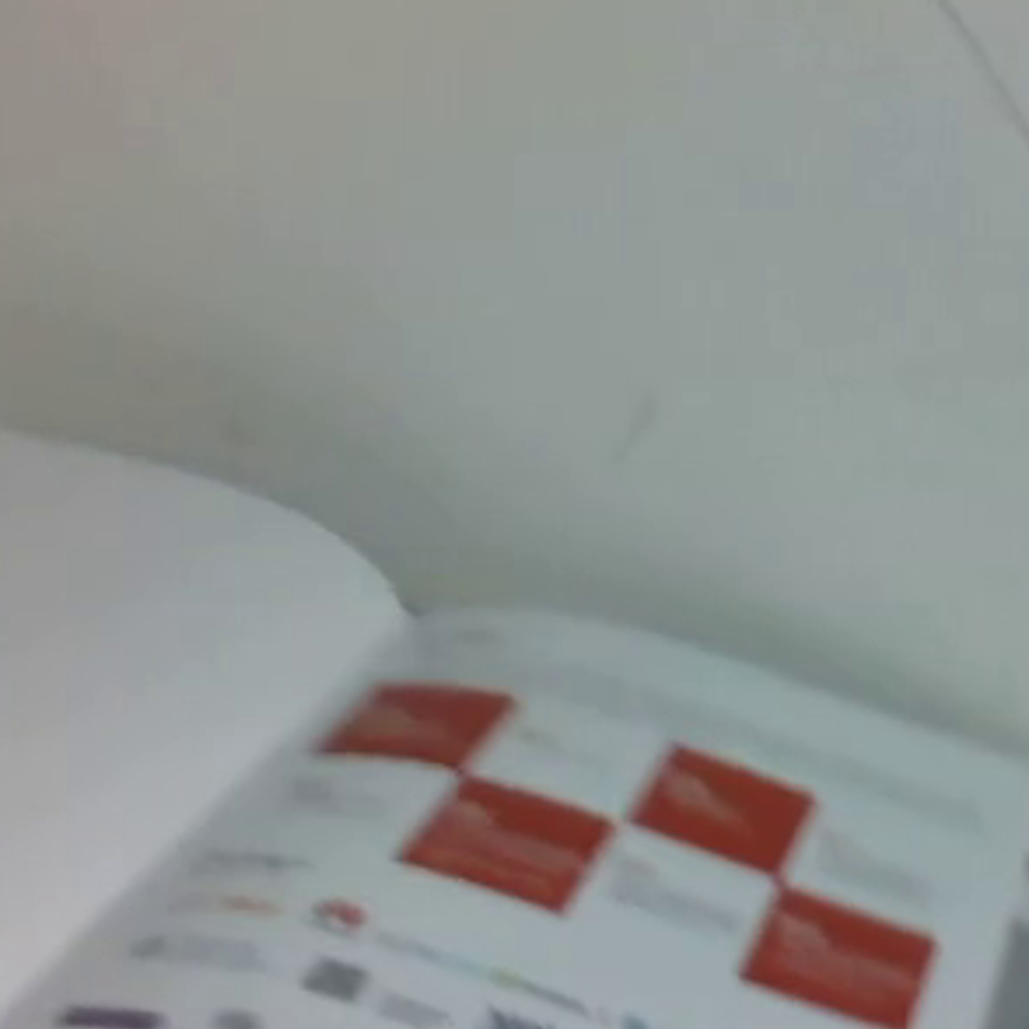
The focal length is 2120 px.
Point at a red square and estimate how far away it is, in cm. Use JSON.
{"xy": [502, 838], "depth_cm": 57.4}
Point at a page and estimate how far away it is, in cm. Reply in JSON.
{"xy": [558, 1002], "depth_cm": 52.0}
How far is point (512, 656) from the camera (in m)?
0.660
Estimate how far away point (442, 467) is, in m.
0.698
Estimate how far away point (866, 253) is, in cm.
59.7
